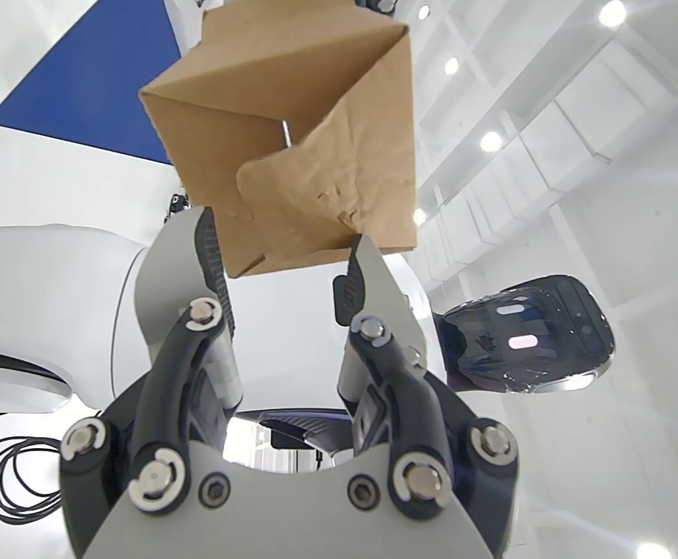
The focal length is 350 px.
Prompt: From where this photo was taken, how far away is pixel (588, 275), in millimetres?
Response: About 4050 millimetres.

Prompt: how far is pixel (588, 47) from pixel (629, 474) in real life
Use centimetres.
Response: It comes to 471.5 centimetres.

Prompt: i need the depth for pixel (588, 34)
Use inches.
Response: It's roughly 166.2 inches from the lens.

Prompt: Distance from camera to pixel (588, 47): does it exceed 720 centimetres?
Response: no

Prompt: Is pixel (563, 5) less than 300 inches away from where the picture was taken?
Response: yes

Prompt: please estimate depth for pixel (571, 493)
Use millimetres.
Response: Looks like 3835 millimetres.

